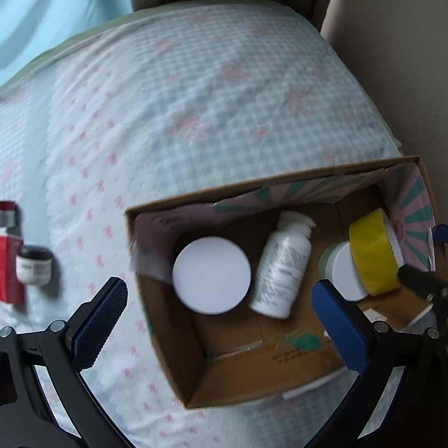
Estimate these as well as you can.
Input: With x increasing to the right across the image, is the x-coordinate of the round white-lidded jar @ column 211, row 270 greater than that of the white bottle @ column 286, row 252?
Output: No.
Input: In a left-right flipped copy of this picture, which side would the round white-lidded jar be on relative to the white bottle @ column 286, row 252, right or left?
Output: Right.
